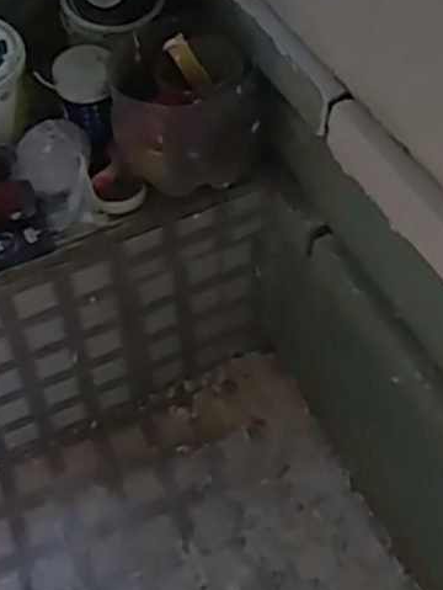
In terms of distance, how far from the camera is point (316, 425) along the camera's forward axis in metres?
1.74

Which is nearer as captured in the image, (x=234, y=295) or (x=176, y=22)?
(x=176, y=22)

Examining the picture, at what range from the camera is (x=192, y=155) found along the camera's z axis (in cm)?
126.4

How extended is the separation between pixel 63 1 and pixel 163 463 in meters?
0.91

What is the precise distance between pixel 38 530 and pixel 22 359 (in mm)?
356

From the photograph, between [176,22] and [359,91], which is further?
[176,22]

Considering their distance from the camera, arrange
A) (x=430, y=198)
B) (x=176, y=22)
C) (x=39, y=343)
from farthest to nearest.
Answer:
(x=39, y=343) → (x=176, y=22) → (x=430, y=198)

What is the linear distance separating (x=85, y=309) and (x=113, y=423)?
38.8 cm

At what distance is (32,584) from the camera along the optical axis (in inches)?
60.23

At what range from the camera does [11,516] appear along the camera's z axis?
1594mm

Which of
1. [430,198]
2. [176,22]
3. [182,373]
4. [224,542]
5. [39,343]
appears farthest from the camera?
[182,373]

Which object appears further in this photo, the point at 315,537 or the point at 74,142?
the point at 315,537

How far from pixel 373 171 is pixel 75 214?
1.583 ft

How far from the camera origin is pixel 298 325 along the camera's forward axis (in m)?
1.77

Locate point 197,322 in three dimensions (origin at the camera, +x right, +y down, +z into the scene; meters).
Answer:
(-0.049, 0.052, 1.644)

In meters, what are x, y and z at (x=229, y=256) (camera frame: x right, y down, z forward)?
(0.014, -0.072, 1.509)

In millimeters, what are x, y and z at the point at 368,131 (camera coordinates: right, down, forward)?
(199, -223, 1107)

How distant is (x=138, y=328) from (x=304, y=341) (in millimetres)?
399

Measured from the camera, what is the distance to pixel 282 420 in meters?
1.73

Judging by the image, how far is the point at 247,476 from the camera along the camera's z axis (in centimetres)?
166.0

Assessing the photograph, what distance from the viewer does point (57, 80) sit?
1329 mm

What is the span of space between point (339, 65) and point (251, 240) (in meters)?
0.48

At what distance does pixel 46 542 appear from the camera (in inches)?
61.75
